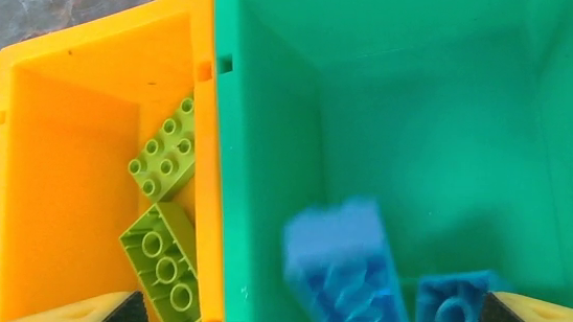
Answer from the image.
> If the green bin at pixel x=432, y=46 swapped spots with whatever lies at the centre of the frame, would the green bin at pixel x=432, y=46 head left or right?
Left
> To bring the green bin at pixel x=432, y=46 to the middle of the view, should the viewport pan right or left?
Right
